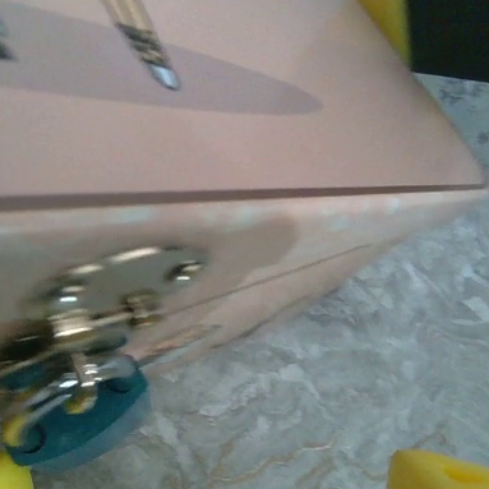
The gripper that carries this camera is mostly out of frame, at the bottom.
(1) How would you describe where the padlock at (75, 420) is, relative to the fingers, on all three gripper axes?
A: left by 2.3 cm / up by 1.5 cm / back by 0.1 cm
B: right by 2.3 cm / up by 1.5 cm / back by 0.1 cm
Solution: A
